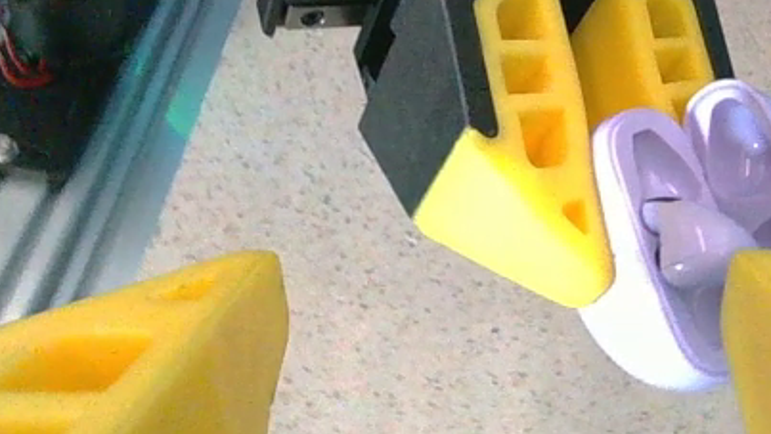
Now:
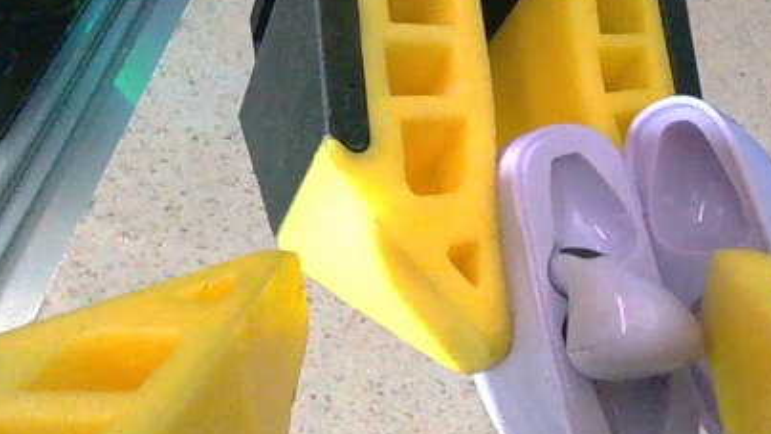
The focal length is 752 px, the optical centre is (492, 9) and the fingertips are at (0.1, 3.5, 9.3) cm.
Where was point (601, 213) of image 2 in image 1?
[672, 173]
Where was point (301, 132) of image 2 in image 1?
[438, 129]
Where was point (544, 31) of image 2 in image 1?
[608, 38]
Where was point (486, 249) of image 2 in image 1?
[590, 205]
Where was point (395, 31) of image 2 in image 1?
[505, 46]
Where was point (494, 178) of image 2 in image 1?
[589, 152]
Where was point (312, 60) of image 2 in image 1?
[448, 72]
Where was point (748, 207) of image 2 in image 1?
out of view
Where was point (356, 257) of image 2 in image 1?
[494, 218]
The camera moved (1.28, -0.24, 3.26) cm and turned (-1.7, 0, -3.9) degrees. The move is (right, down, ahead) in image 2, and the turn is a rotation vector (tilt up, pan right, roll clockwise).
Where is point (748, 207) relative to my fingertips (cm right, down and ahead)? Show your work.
Same point in image 1: out of view, so can't triangulate
Estimated depth ~ 9.8 cm
Right of the camera = (x - centre x) * depth / focal length = (748 - 492) * 9.8 / 752 = 3.3 cm
Down from the camera = (y - centre y) * depth / focal length = (207 - 9) * 9.8 / 752 = 2.6 cm
From the fingertips = (right, down, depth) - fingertips = (3.3, 2.6, 9.8) - (0.1, 3.5, 9.3) = (3.2, -0.9, 0.5) cm
Between the fingers? maybe
